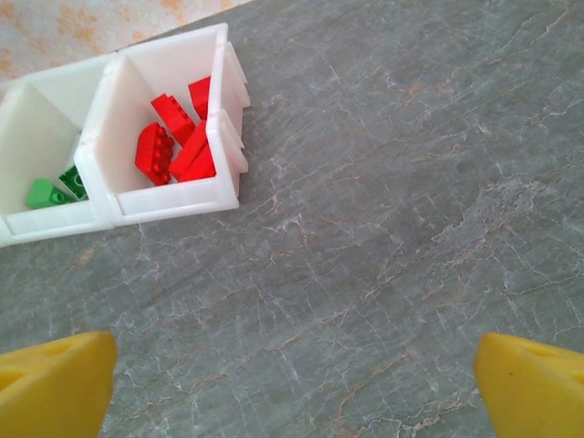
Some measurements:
<question>please estimate depth for pixel x=90, y=85
Tell me briefly.</question>
<answer>The distance between the lens and pixel x=90, y=85 is 387 millimetres.</answer>
<question>Judging from the image, how far is pixel x=429, y=46 from pixel x=432, y=384? Tell me briefly.</question>
<answer>Between pixel x=429, y=46 and pixel x=432, y=384, the distance is 328 millimetres.</answer>
<question>Let me know the depth of pixel x=128, y=338. Tell me briefly.</question>
<answer>The distance from the camera to pixel x=128, y=338 is 294 millimetres.</answer>
